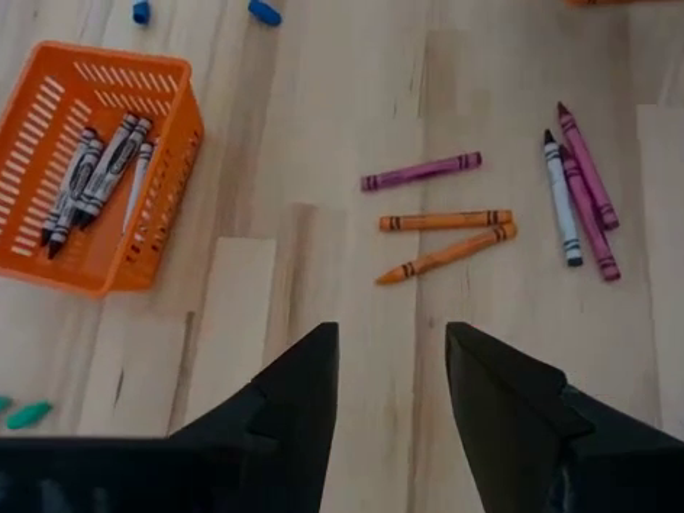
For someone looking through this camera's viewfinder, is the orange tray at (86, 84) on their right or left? left
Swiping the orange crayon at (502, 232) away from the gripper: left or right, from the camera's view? right
